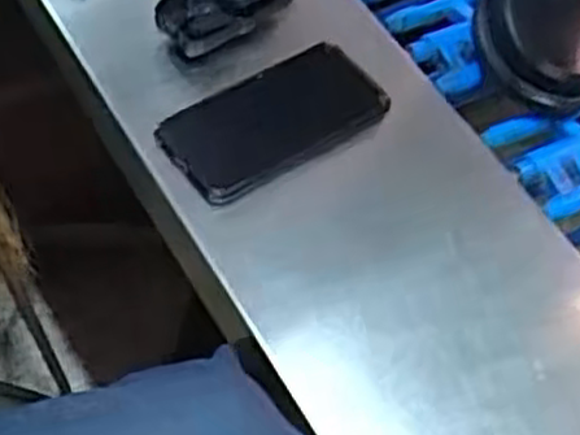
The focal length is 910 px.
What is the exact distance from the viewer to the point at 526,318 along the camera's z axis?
59.6 centimetres

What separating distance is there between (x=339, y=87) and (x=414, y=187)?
0.316ft

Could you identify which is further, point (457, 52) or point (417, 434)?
point (457, 52)

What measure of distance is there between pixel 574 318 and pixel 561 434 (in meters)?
0.09

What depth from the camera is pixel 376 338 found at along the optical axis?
0.58 metres

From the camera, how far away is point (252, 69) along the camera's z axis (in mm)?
690

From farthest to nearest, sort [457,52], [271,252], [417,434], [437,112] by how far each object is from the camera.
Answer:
[457,52] > [437,112] > [271,252] > [417,434]

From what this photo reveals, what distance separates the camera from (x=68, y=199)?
1.39 metres

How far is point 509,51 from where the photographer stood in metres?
0.75

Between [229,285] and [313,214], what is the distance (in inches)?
3.07

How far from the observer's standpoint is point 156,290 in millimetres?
1438

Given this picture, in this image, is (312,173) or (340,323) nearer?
(340,323)

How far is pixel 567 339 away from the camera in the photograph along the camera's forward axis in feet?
1.93

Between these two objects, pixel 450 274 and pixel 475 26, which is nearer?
pixel 450 274

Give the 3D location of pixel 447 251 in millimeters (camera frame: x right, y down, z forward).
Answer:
(106, 23, 623)

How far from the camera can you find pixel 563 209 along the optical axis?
720 millimetres

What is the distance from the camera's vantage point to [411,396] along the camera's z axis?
1.819 feet

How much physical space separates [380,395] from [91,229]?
933 mm

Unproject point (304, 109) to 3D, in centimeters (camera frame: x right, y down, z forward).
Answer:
(1.0, -7.7, 66.8)

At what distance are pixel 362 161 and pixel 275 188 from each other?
0.223 ft

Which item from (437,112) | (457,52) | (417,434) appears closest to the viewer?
(417,434)

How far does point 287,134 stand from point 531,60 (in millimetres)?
222

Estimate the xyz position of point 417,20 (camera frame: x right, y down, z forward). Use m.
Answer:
(0.112, -0.174, 0.829)
